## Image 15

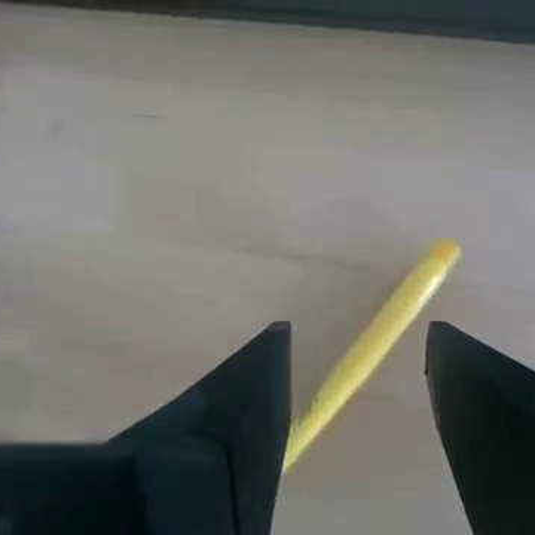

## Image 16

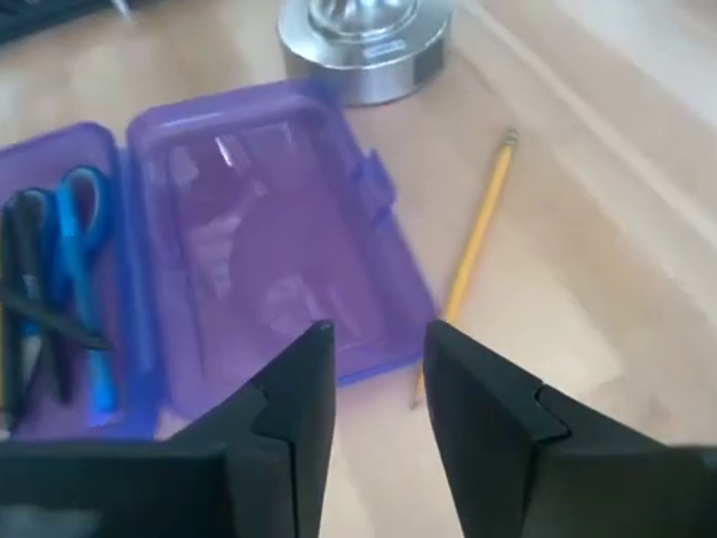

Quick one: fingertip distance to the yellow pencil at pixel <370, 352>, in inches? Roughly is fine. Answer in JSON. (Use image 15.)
{"answer_in": 3}
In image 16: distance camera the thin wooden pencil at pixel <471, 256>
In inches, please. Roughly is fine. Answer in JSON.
{"answer_in": 10}
